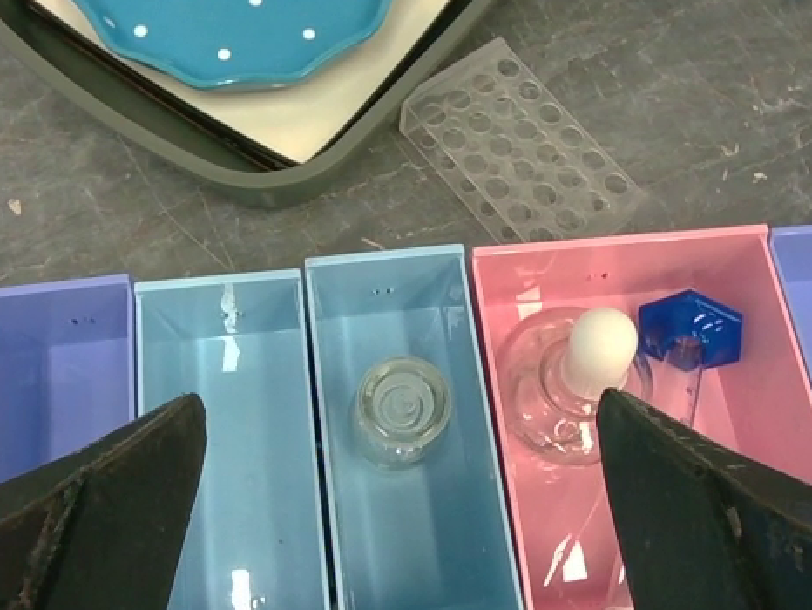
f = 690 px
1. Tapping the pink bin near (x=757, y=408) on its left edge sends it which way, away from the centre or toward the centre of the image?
away from the centre
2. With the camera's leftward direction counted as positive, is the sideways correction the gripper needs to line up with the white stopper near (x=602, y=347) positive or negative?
negative
